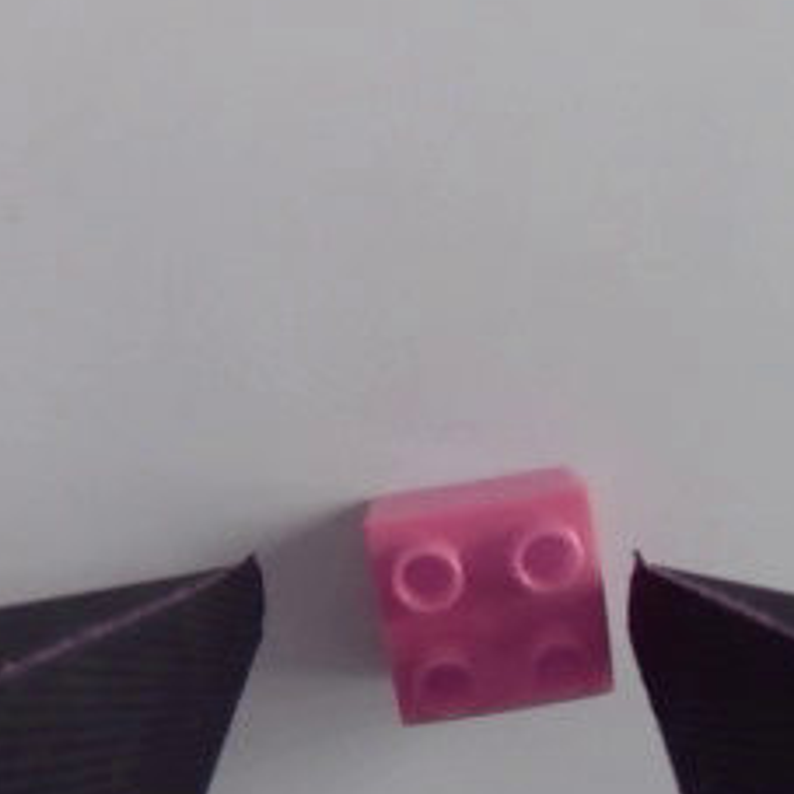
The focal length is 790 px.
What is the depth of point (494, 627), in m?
0.104
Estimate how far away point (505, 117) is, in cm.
11.9
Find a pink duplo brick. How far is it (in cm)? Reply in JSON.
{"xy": [480, 550], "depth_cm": 10.4}
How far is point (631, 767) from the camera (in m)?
0.126
